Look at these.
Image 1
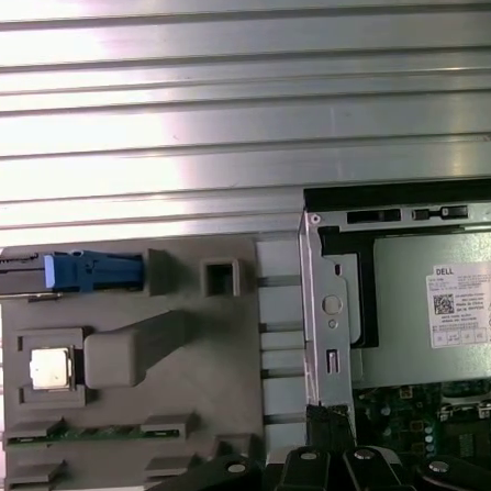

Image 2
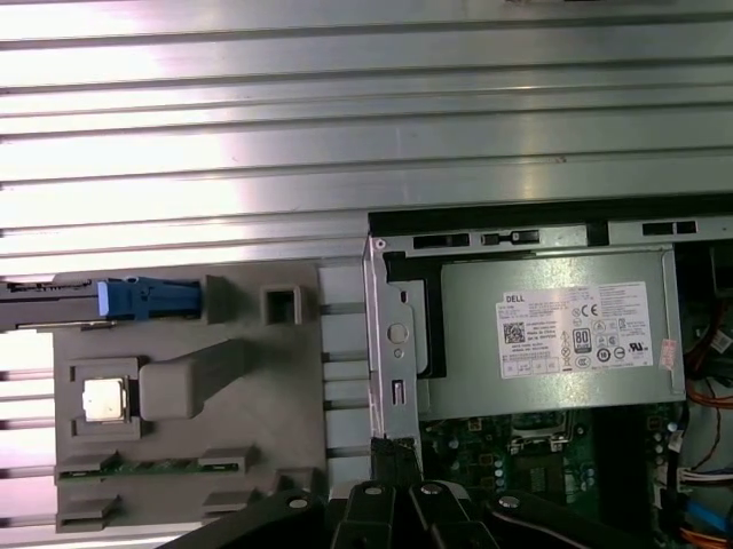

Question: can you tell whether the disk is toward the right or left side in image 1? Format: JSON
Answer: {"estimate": "left"}

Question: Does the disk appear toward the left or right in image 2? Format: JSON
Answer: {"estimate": "left"}

